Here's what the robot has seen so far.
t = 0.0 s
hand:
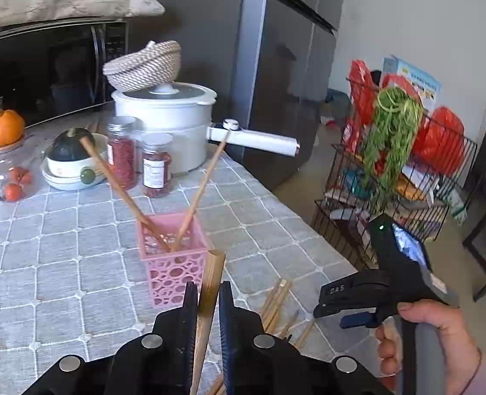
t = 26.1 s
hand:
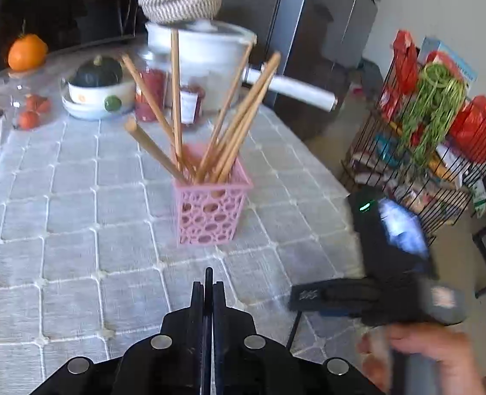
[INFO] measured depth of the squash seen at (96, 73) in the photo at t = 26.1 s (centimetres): 41.5
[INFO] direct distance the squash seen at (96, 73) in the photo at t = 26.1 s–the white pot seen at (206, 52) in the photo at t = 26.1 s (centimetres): 21.2
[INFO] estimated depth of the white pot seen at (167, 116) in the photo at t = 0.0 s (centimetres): 48.8
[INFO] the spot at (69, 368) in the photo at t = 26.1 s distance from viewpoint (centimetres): 5.4
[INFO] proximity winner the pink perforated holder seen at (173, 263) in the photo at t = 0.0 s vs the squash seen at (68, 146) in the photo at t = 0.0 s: pink perforated holder
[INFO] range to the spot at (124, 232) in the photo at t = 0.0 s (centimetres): 41.1
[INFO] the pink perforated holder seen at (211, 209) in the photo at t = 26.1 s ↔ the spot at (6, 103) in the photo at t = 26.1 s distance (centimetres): 48.0
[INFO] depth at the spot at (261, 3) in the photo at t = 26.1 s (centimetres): 58.1
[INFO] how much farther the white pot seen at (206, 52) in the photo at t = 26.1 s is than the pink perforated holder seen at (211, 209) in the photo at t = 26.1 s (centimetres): 16.3
